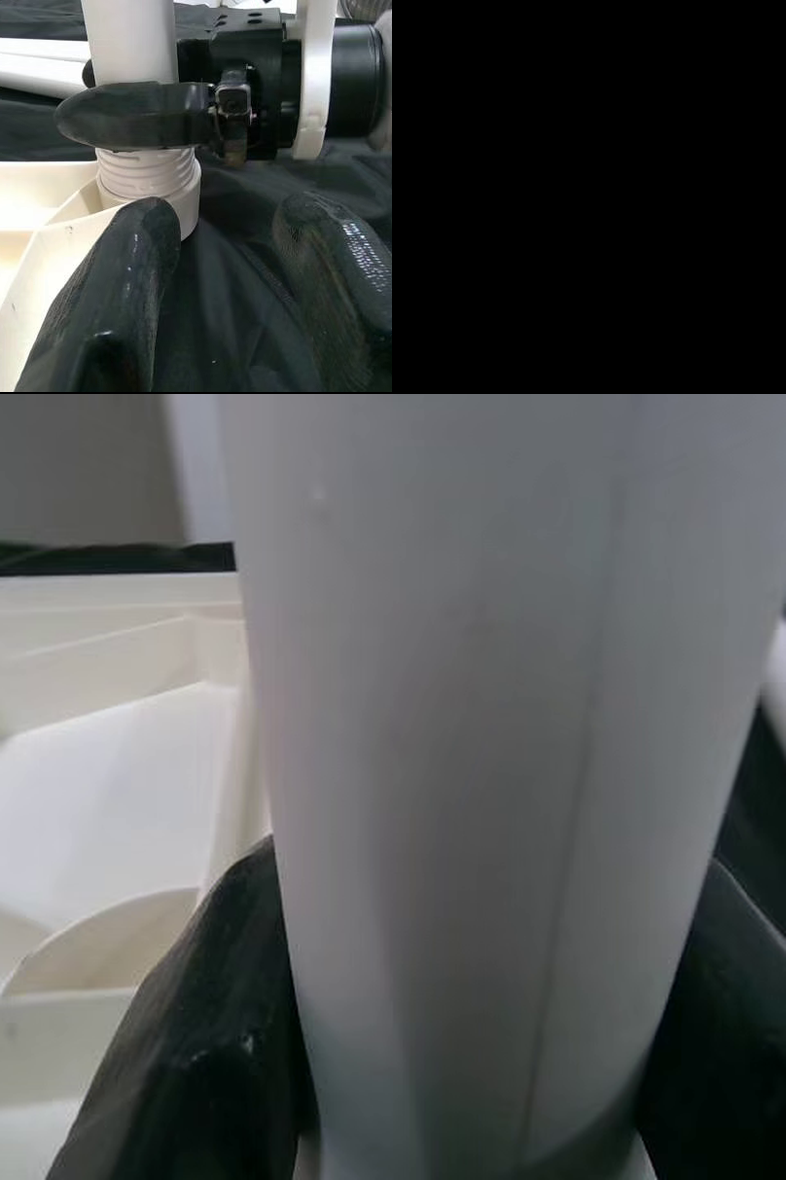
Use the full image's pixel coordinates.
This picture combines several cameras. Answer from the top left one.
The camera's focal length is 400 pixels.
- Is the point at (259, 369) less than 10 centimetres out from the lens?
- no
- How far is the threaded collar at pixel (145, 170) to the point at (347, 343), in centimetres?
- 11.8 centimetres
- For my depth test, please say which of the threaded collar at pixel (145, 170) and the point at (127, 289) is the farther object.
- the threaded collar at pixel (145, 170)
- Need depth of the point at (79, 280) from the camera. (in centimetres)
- 6.6 centimetres
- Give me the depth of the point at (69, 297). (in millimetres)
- 64 millimetres
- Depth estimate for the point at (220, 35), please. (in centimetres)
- 14.5 centimetres
